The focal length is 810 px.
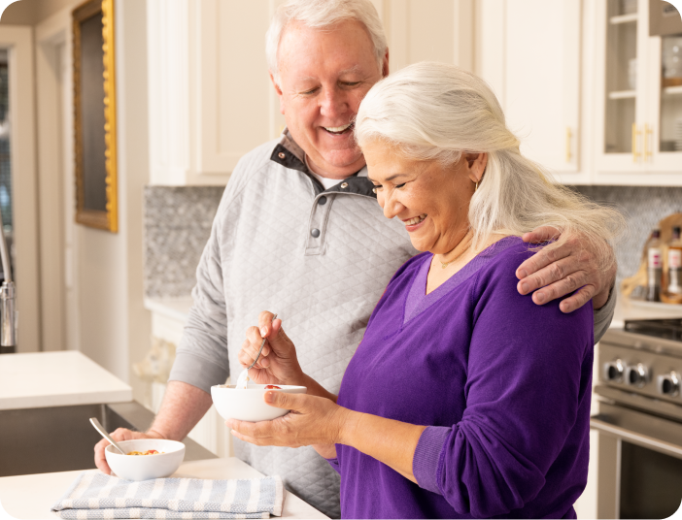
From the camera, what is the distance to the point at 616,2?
2.97m

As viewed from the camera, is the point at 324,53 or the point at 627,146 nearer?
the point at 324,53

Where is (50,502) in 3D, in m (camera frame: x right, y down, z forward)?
(-0.44, 0.37, 1.23)

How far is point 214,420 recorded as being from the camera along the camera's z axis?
10.1 feet

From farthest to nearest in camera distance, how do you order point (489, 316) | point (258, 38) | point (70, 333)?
point (70, 333), point (258, 38), point (489, 316)

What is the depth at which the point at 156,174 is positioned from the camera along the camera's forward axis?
11.6ft

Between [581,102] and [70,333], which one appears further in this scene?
[70,333]

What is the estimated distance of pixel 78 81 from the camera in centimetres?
433

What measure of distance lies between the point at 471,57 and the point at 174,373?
7.89 feet

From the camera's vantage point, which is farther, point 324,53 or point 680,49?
point 680,49

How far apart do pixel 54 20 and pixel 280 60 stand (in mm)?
3680

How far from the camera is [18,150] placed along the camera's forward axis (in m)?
5.13

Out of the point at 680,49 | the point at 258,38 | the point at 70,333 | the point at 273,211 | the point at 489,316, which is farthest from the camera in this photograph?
the point at 70,333

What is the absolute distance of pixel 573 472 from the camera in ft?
3.49

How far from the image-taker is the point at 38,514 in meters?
1.18

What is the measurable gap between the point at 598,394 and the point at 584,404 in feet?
5.27

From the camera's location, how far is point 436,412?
1058mm

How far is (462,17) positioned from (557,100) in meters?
0.64

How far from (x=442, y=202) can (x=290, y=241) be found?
0.52 m

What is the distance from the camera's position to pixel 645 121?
2.84 meters

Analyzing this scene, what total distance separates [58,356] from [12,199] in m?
3.23

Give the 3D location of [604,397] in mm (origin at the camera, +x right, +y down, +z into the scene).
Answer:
(839, 437, 2568)

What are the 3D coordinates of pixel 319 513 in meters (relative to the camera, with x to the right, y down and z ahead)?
(-0.03, 0.38, 1.22)
